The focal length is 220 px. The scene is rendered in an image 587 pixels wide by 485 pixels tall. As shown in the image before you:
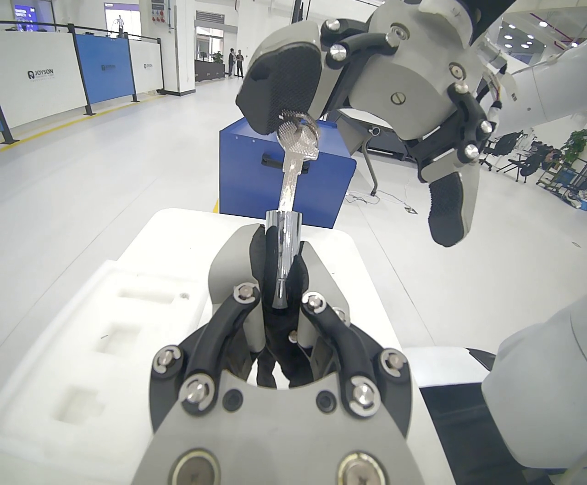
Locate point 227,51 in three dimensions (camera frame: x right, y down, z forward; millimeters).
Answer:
(-1416, -5145, 5544)

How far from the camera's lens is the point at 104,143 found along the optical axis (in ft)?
8.21

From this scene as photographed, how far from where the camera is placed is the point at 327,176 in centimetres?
66.0

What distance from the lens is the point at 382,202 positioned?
252.3 cm

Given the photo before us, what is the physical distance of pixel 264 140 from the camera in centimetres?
62.3

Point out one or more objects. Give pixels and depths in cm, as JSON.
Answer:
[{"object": "key", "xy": [294, 156], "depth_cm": 12.3}, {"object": "blue cabinet", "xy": [256, 175], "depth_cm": 67.6}, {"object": "white foam tray", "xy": [91, 321], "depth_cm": 32.7}]

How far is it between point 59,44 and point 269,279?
4619mm

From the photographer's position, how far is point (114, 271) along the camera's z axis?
40.5cm

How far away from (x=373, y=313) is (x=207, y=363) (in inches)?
19.02

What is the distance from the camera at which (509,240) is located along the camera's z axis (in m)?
2.33

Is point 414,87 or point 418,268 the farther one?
point 418,268

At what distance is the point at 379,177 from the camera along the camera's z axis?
3.24 metres

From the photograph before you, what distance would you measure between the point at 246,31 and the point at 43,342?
7.32m

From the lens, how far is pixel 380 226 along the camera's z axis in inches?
81.85

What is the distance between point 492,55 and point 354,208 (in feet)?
7.41

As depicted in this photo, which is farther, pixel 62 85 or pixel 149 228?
pixel 62 85

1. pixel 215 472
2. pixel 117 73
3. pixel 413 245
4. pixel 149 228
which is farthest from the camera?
pixel 117 73

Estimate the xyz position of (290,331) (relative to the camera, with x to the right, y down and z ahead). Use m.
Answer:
(0.005, 0.043, 0.111)
